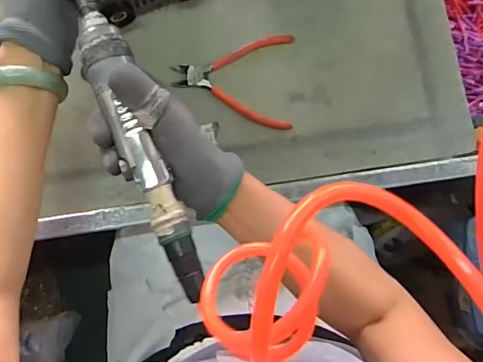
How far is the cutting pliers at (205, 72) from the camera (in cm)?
52.9
